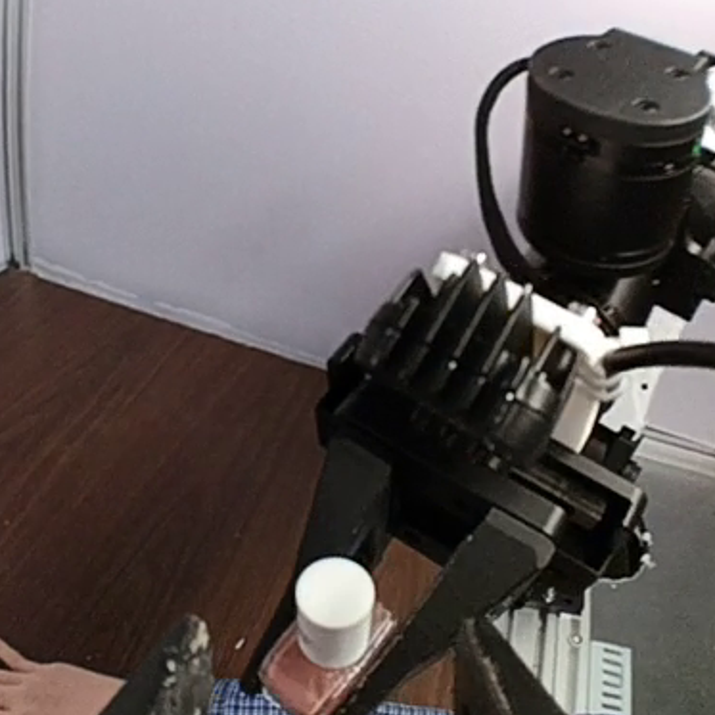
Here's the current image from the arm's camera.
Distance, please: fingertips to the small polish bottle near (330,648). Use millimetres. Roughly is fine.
39 mm.
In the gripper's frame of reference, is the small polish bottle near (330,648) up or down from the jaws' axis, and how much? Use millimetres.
Down 31 mm.
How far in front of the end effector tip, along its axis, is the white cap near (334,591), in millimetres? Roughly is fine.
26 mm.
